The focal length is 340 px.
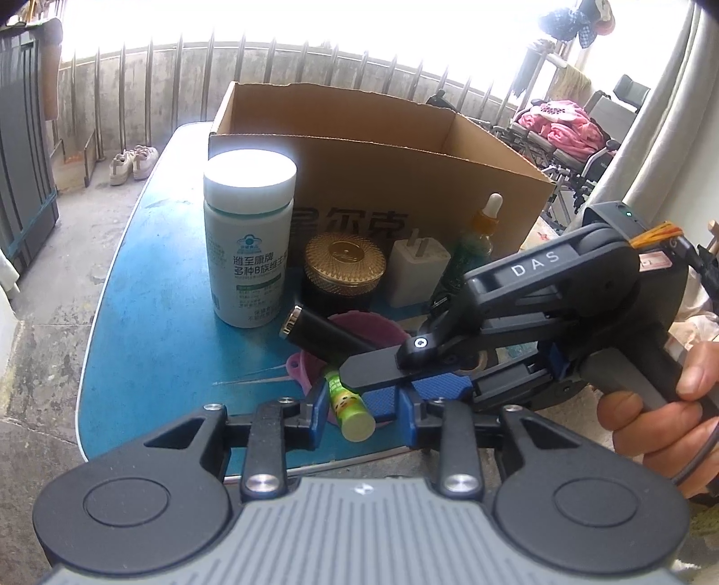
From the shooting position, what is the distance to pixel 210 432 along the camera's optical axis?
7.9cm

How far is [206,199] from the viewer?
0.158 m

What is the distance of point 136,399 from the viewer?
0.165 metres

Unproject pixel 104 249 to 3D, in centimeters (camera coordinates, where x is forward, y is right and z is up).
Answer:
(84.6, -84.7, 18.9)

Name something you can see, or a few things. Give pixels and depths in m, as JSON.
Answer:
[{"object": "table", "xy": [148, 324], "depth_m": 0.202}, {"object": "green tube", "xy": [348, 407], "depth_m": 0.147}]

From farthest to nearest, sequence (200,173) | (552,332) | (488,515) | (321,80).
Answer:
(321,80), (200,173), (552,332), (488,515)

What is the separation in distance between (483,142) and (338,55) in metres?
1.391

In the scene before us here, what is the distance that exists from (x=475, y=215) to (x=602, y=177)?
113.8 cm

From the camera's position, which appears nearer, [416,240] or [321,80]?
[416,240]

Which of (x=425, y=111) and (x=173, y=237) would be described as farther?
(x=425, y=111)

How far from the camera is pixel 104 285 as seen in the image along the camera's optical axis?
0.212 m

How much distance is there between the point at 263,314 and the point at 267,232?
0.216 ft

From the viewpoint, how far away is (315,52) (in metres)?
1.251

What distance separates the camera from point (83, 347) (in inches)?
24.44

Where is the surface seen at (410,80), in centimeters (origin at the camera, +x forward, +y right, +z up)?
(144.9, 25.2, 118.4)

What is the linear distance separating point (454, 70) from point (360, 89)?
532mm

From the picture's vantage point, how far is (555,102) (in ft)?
3.595

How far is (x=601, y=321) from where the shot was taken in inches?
5.03
